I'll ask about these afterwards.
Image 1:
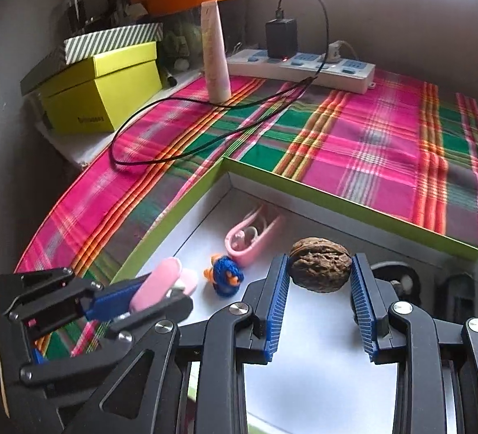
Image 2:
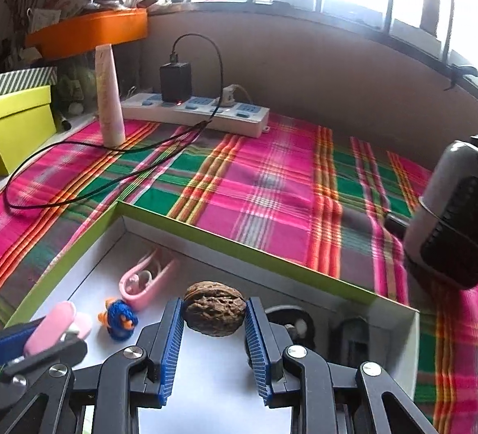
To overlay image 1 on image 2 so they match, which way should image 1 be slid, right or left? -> Left.
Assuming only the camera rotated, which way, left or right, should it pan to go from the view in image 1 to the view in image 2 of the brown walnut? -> Right.
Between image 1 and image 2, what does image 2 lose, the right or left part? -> Left.
